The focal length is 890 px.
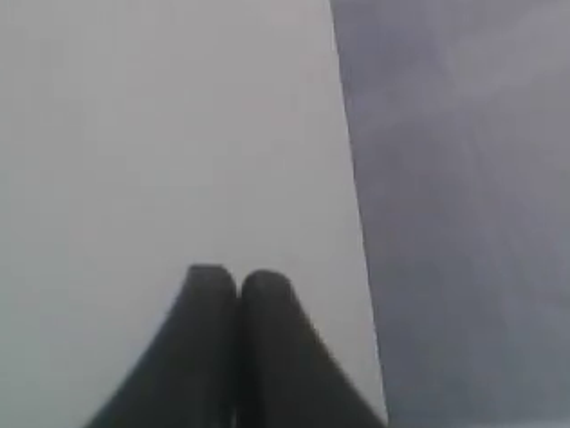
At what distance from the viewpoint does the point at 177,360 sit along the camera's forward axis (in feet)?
0.306

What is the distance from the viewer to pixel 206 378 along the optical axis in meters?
0.091

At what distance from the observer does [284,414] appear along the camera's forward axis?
3.38 inches

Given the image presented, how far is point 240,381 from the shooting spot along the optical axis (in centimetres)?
10.2

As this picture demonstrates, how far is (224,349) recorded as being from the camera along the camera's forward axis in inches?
3.85

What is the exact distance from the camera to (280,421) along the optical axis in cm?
8.5

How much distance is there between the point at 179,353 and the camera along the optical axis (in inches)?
3.72
